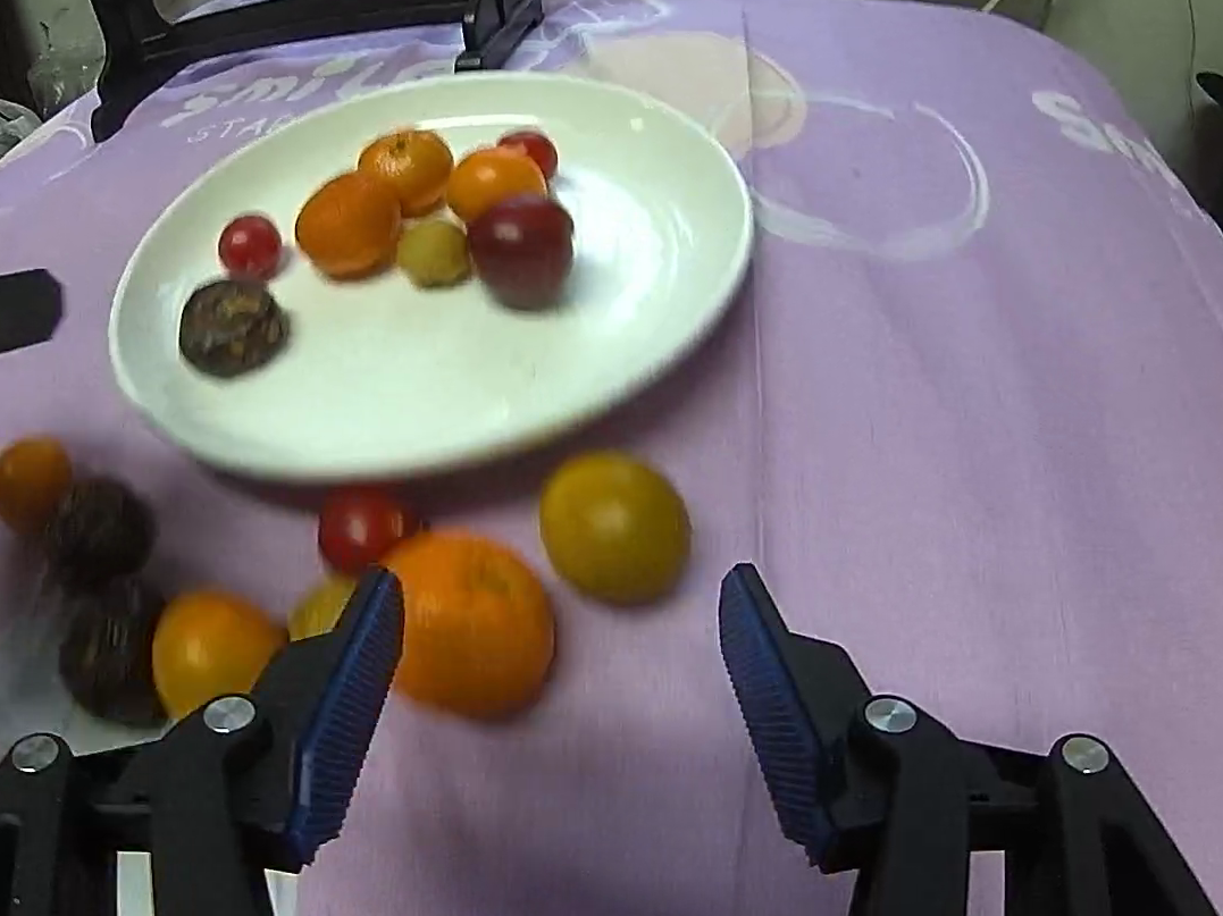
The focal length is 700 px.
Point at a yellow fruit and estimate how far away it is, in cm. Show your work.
Location: (614, 529)
Endpoints: (596, 452), (634, 605)
Size in the image = √((634 - 596)² + (605 - 452)²) = 158 px
Actual size ≈ 4.0 cm
Depth = focal length · actual size / size in the image = 700 · 4.0 / 158 = 17.7 cm
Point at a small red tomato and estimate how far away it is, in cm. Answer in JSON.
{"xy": [362, 527], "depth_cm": 17.7}
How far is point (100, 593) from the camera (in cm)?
16.2
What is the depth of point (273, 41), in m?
0.46
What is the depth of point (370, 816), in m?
0.15
